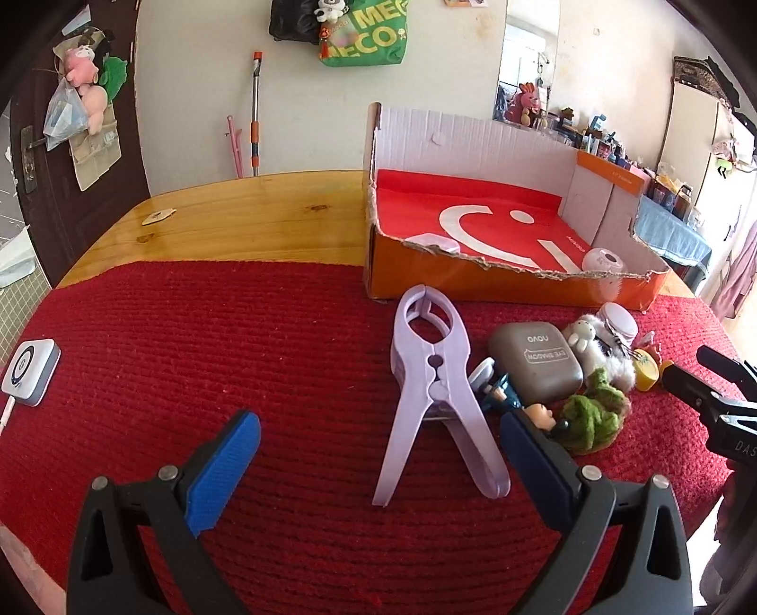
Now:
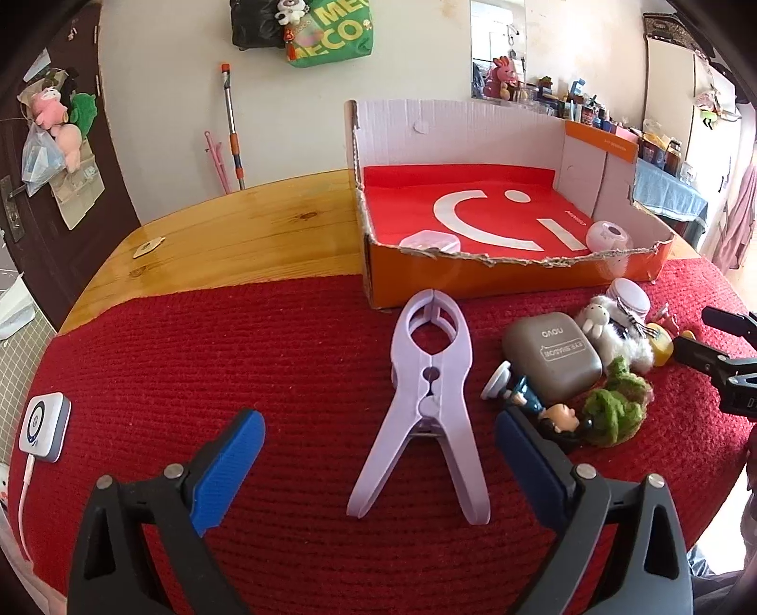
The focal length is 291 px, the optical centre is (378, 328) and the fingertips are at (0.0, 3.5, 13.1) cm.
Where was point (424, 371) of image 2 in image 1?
[429, 358]
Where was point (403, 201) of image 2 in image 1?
[411, 206]
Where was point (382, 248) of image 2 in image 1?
[386, 239]
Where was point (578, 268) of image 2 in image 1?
[569, 284]
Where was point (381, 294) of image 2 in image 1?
[379, 284]
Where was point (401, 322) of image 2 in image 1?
[400, 312]
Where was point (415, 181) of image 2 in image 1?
[425, 189]
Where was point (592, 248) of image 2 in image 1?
[586, 272]
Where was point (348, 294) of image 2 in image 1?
[347, 282]
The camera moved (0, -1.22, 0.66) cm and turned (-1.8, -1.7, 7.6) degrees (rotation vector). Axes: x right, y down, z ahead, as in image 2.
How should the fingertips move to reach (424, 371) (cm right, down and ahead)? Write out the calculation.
Same point in image 1: (429, 358)
Lens distortion: small
Without the rotation = (429, 358) rotated by (1.8, 1.7, -7.6) degrees = (441, 341)
Shift in y = 341 - 371 = -30 px
Pixels from centre = 341 - 328 = 13 px
Depth = (focal length * move down - pixels from centre * move ahead) / shift = (291 * (-1.22) - 13 * 0.66) / (-30) = (-355.02 - 8.58) / (-30) = -363.6 / (-30) = 12.1 cm
Right of the camera = (x - centre x) * depth / focal length = (424 - 378) * 12.1 / 291 = 1.9 cm
Down from the camera = (y - centre y) * depth / focal length = (371 - 328) * 12.1 / 291 = 1.8 cm
Offset = (right, down, depth) - fingertips = (1.9, 1.8, 12.1) - (0.0, 3.5, 13.1) = (1.9, -1.7, -1.0) cm
Is that point where the fingertips would close? no
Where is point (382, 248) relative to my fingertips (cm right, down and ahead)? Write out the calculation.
Same point in image 1: (386, 239)
Lens distortion: small
Without the rotation = (386, 239) rotated by (1.8, 1.7, -7.6) degrees = (382, 228)
Shift in y = 228 - 248 = -20 px
Pixels from centre = 228 - 328 = -100 px
Depth = (focal length * move down - pixels from centre * move ahead) / shift = (291 * (-1.22) - (-100) * 0.66) / (-20) = (-355.02 - (-66)) / (-20) = -289.02 / (-20) = 14.5 cm
Right of the camera = (x - centre x) * depth / focal length = (382 - 378) * 14.5 / 291 = 0.2 cm
Down from the camera = (y - centre y) * depth / focal length = (248 - 328) * 14.5 / 291 = -4.0 cm
Offset = (right, down, depth) - fingertips = (0.2, -4.0, 14.5) - (0.0, 3.5, 13.1) = (0.2, -7.5, 1.4) cm
Is that point where the fingertips would close? no
